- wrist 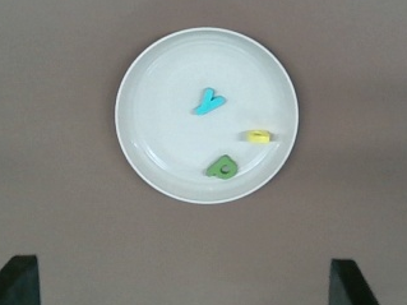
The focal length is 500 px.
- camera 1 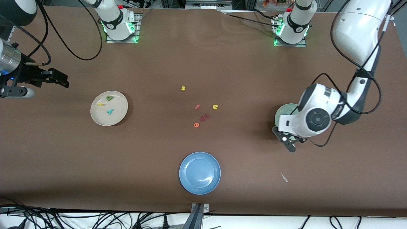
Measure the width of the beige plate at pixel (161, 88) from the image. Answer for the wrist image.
20.0 cm, roughly.
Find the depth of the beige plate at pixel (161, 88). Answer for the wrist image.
The depth is 54.6 cm.
